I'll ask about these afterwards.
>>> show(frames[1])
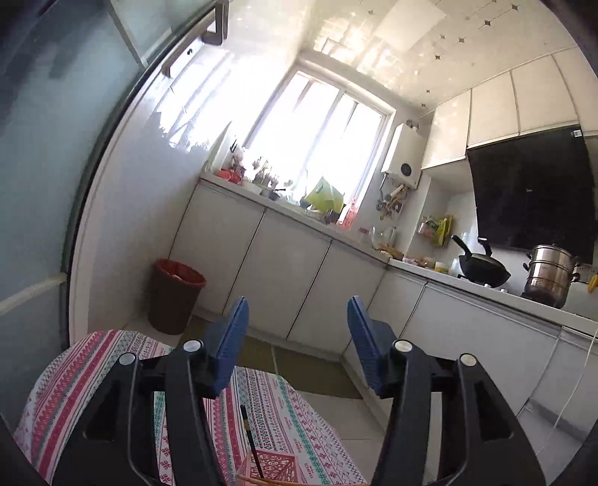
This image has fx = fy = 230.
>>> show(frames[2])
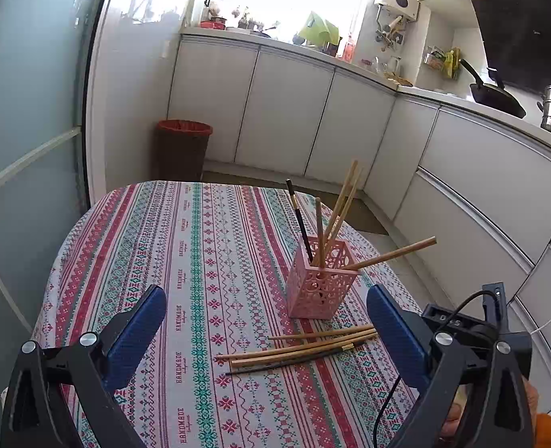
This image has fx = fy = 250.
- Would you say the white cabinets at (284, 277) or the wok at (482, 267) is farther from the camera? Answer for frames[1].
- The white cabinets
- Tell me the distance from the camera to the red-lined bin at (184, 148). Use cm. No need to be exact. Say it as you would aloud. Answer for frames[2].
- Ninety-six centimetres
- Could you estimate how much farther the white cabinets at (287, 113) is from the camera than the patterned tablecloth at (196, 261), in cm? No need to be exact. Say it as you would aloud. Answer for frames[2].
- Eighty centimetres
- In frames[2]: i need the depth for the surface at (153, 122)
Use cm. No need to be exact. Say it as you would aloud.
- Ninety-two centimetres
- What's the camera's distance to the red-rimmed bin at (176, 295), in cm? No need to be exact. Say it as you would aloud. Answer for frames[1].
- Eighty-nine centimetres
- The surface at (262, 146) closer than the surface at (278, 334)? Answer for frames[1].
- Nope
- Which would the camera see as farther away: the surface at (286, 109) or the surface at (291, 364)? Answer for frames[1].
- The surface at (286, 109)
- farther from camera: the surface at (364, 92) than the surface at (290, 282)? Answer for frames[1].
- Yep
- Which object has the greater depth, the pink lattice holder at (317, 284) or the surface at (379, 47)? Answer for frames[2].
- The surface at (379, 47)
